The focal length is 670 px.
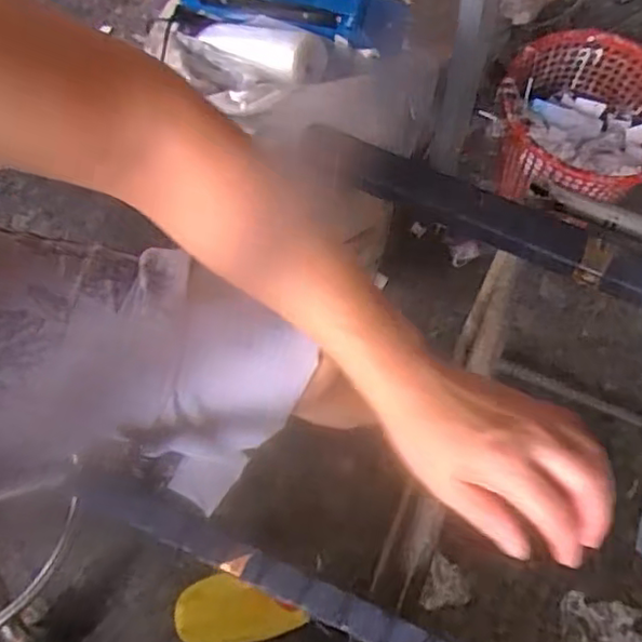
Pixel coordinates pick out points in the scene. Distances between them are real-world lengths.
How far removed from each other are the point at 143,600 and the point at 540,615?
52.7 centimetres

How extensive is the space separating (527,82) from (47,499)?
37.24 inches

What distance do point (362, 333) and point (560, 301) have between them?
0.810m

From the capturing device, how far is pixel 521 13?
3.749 ft

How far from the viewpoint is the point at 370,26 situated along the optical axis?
2.511ft

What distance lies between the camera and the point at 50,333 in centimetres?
50.6

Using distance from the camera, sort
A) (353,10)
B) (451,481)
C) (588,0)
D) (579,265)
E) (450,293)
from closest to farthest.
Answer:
(451,481), (579,265), (353,10), (450,293), (588,0)

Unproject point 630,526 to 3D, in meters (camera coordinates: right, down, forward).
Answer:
(0.449, 0.296, 0.971)

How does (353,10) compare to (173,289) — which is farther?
(353,10)

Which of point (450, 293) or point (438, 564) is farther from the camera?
point (450, 293)

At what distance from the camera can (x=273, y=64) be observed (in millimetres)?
794

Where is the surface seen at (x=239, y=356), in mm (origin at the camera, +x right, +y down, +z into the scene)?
(-65, 27, 550)

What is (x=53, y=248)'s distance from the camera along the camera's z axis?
0.542 m

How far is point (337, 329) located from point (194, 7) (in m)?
0.637

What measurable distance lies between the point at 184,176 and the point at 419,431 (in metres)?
0.193

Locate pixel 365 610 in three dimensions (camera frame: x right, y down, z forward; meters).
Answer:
(0.031, 0.190, 0.464)

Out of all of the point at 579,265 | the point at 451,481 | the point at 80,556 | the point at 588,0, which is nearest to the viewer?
the point at 451,481

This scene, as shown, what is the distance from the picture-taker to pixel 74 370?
51.2 cm

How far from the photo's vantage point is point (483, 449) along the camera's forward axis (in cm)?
36.5

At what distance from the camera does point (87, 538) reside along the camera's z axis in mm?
948

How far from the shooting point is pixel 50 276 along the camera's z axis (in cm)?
52.1

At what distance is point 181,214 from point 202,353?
19.0cm

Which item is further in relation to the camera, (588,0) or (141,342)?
(588,0)
